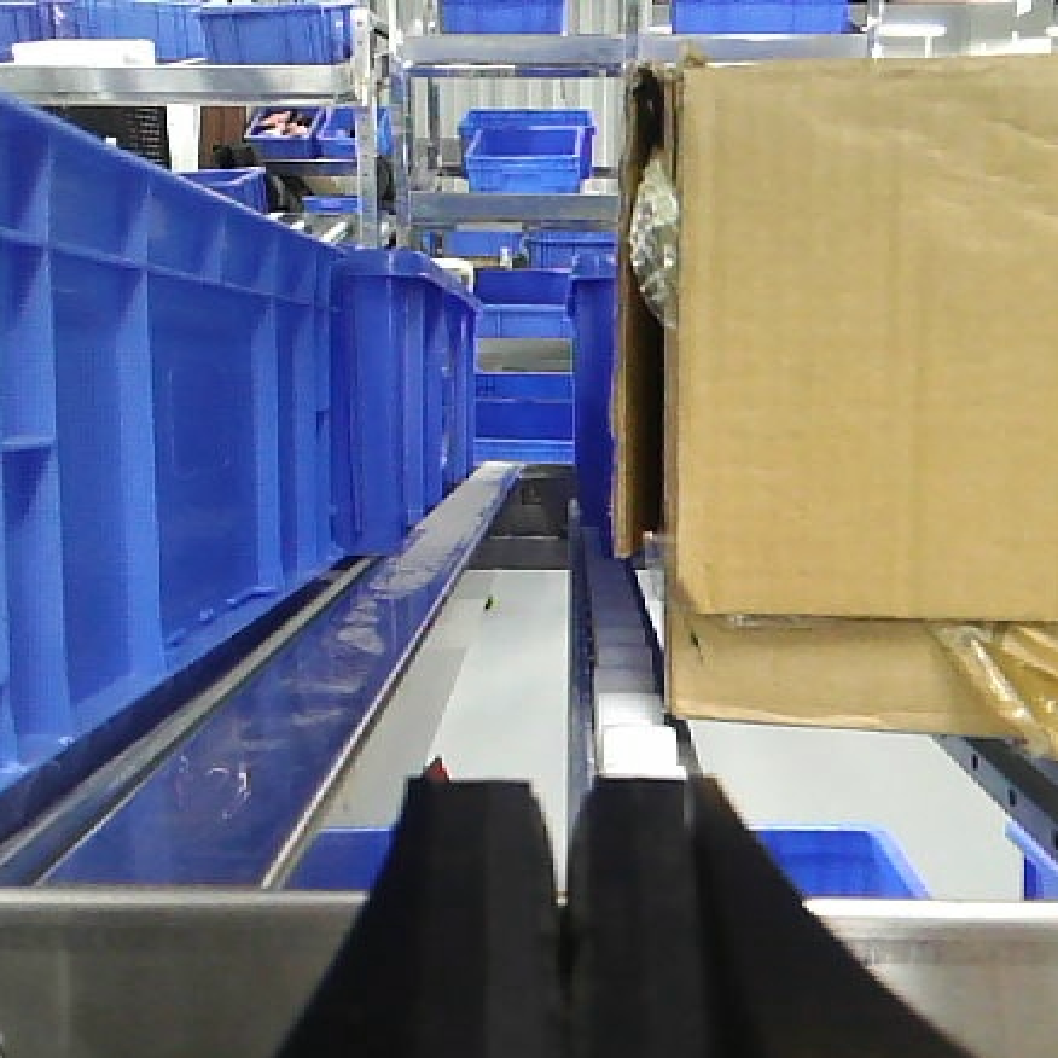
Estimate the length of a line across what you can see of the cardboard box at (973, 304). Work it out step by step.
Real size ≈ 18.5 cm
Edges: (973, 59), (973, 733)
Size in the image = 733 − 59 = 674 px
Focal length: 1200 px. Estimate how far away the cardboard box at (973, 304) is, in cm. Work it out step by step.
Distance from the camera = focal length × real size / size in the image = 1200 × 18.5 / 674 = 32.9 cm
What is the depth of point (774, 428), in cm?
33.9
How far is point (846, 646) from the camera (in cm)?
34.6
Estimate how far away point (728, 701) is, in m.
0.356
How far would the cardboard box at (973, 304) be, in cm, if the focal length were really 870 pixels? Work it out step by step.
Distance from the camera = focal length × real size / size in the image = 870 × 18.5 / 674 = 23.9 cm
